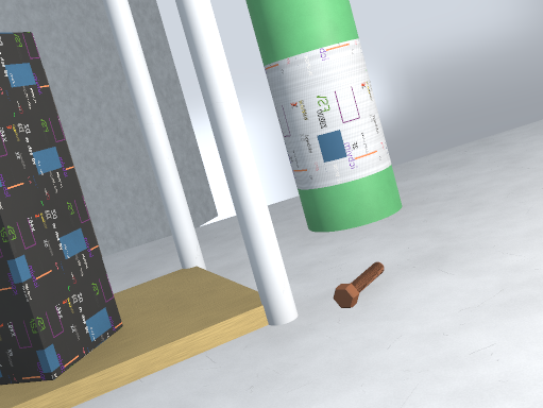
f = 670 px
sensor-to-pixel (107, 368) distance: 36.1 centimeters
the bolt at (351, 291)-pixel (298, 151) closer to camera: the bolt at (351, 291)
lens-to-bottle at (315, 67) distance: 55.8 centimeters
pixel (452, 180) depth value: 66.8 centimeters
